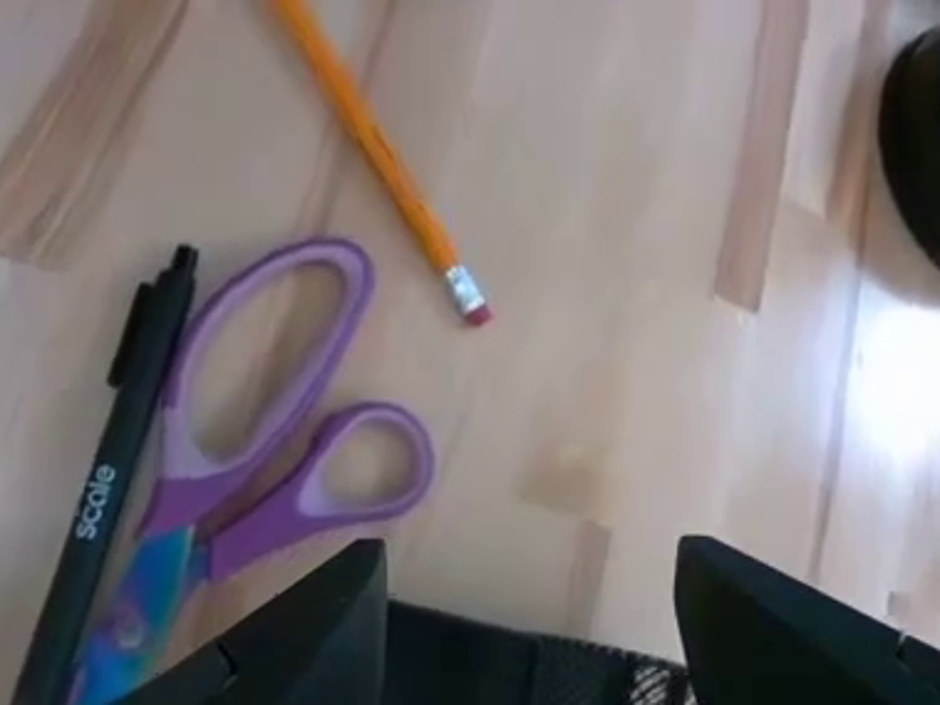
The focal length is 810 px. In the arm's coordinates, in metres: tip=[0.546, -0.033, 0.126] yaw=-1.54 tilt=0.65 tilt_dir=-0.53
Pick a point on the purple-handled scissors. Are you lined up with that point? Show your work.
Purple-handled scissors: pixel (264, 525)
Spot straight below the gripper: (335, 588)
Offset right in the picture ≈ -0.021 m
Offset up in the picture ≈ 0.017 m
Picture right, in the arm's axes = (cos(yaw), sin(yaw)) = (cos(-1.54), sin(-1.54)) = (0.031, -1.000)
Picture up, in the arm's axes = (-sin(yaw), cos(yaw)) = (1.000, 0.031)
Move = offset right · picture right + offset up · picture up = -0.021 · (0.031, -1.000) + 0.017 · (1.000, 0.031) = (0.016, 0.022) m
Target = tip + move = (0.546, -0.033) + (0.016, 0.022) = (0.562, -0.011) m
Length of the move = √(0.016² + 0.022²) = 0.027 m
Lined up (within 0.02 m)? 0.027 ≥ 0.02, so no
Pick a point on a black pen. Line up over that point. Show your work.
Black pen: pixel (105, 510)
Spot straight below the gripper: (335, 588)
Offset right in the picture ≈ -0.061 m
Offset up in the picture ≈ 0.019 m
Picture right, in the arm's axes = (cos(yaw), sin(yaw)) = (cos(-1.54), sin(-1.54)) = (0.031, -1.000)
Picture up, in the arm's axes = (-sin(yaw), cos(yaw)) = (1.000, 0.031)
Move = offset right · picture right + offset up · picture up = -0.061 · (0.031, -1.000) + 0.019 · (1.000, 0.031) = (0.017, 0.062) m
Target = tip + move = (0.546, -0.033) + (0.017, 0.062) = (0.563, 0.029) m
Length of the move = √(0.017² + 0.062²) = 0.064 m
Lined up before the move (within 0.02 m)? 0.064 ≥ 0.02, so no
